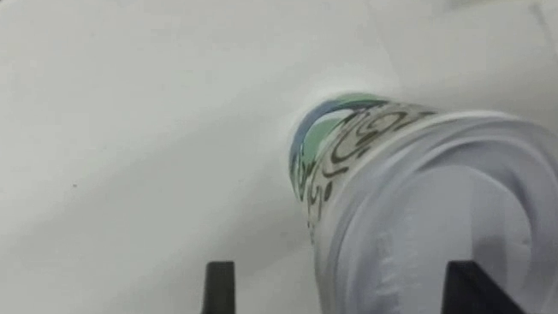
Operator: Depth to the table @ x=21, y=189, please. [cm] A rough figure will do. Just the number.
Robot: 28
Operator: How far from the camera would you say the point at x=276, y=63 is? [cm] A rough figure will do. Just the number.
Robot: 29
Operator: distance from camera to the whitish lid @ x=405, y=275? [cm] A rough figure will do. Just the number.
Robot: 21
